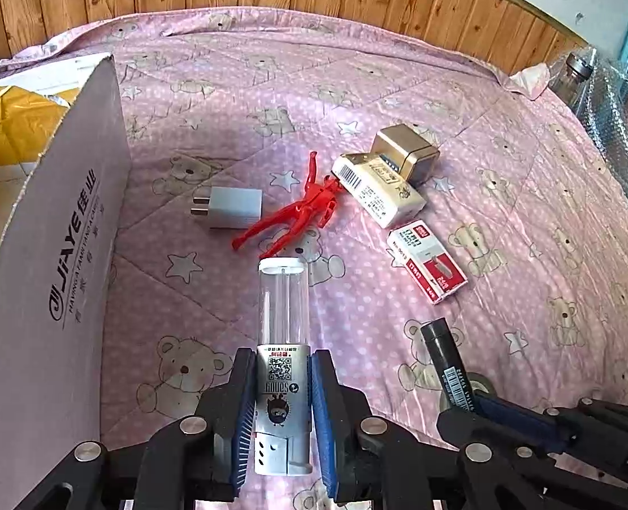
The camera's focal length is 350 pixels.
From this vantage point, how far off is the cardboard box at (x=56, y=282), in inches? 5.4 in.
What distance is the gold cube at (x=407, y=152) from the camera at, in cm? 31.0 cm.
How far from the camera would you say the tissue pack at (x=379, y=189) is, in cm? 28.7 cm.
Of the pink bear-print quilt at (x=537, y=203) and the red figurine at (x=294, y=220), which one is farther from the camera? The pink bear-print quilt.
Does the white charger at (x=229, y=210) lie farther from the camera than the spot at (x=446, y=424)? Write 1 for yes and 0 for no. 1
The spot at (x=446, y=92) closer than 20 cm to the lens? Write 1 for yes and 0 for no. 0
